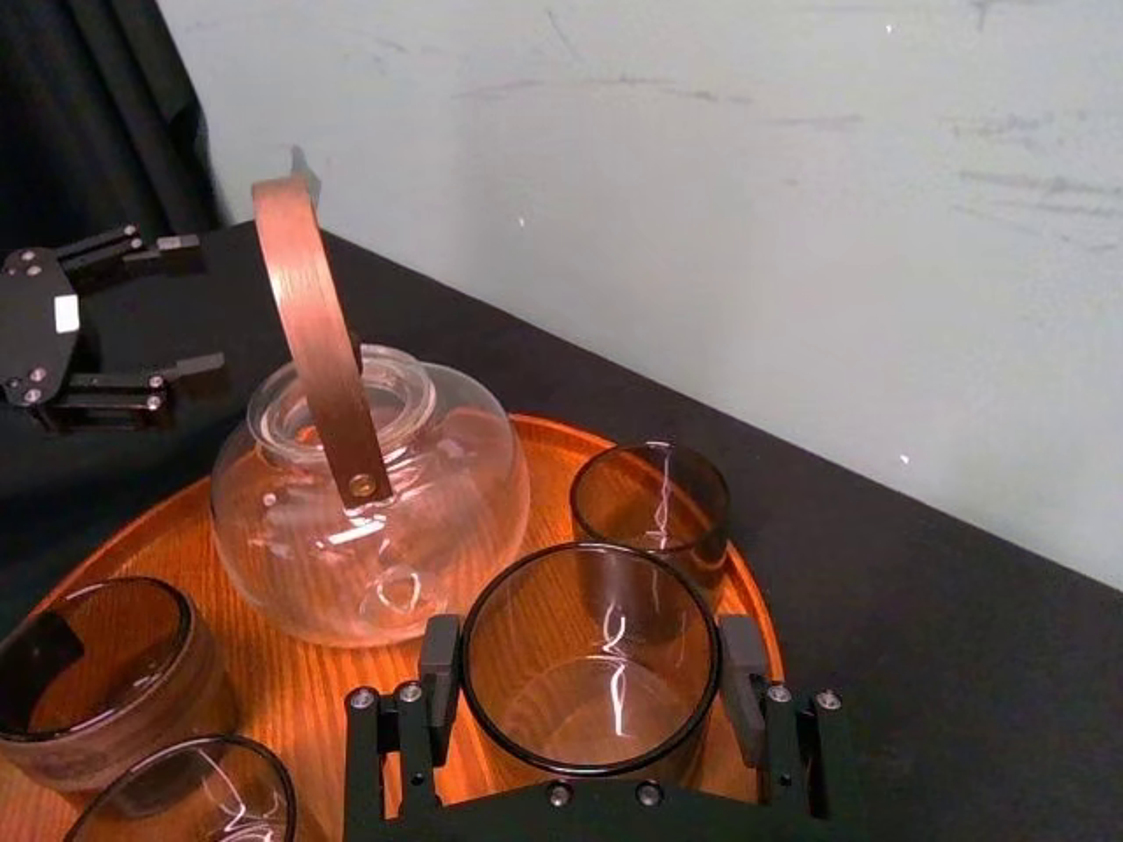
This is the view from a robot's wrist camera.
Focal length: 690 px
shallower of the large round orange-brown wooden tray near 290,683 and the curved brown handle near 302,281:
the curved brown handle
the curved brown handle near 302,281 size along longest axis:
12 centimeters
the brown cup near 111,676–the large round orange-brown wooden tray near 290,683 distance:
7 centimeters
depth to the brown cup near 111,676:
28 centimeters
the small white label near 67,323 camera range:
29 centimeters
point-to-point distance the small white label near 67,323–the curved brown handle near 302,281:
14 centimeters
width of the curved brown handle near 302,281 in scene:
2 centimeters
